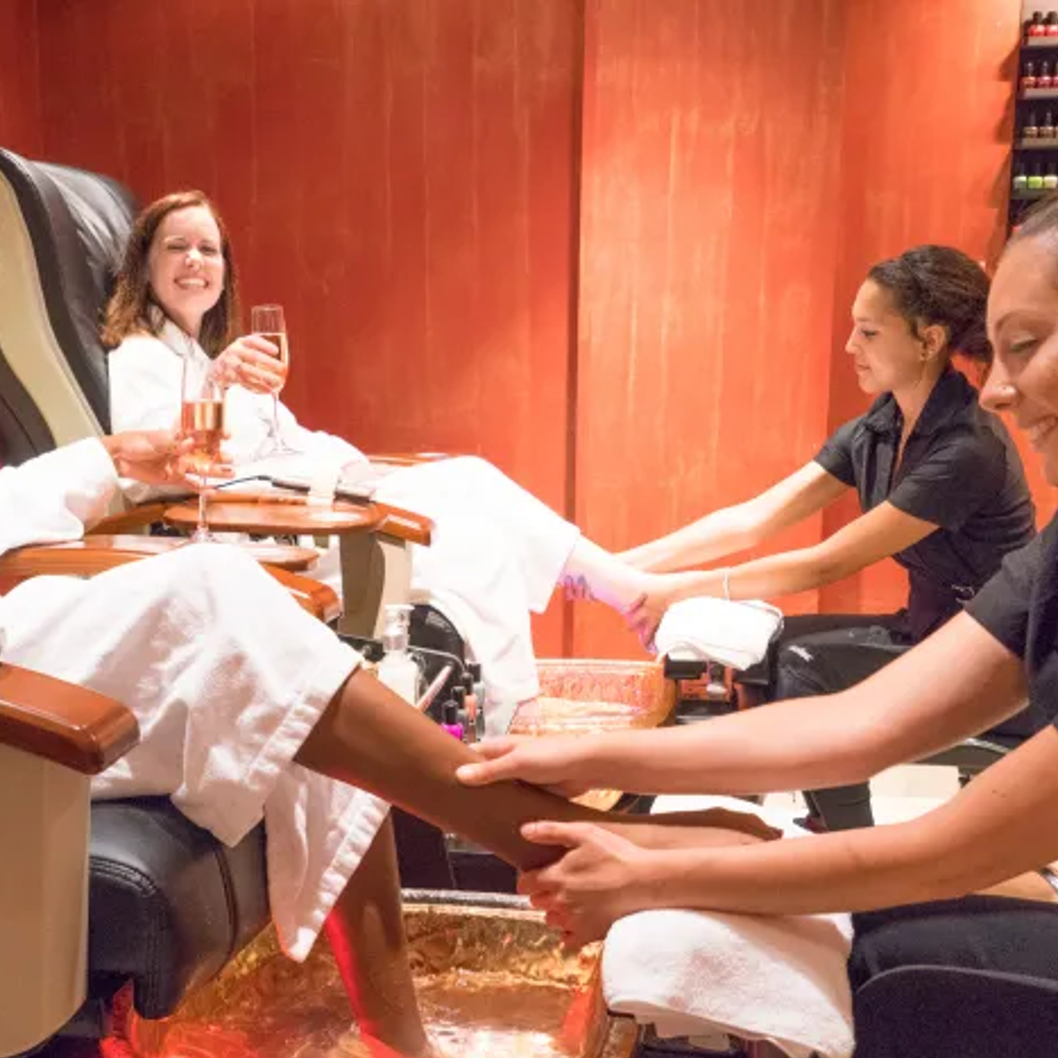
[request] Would the folded white towel seen at <735, 970> make it through a 0.12m-wide passage?
A) Yes
B) No
[reply] B) No
[request] When you look at this photo, can you tell me which of the two, the folded white towel seen at <735, 970> or the woman holding champagne glass seen at <263, 436>, is positioned farther away from the camera that took it?
A) the folded white towel
B) the woman holding champagne glass
[reply] B) the woman holding champagne glass
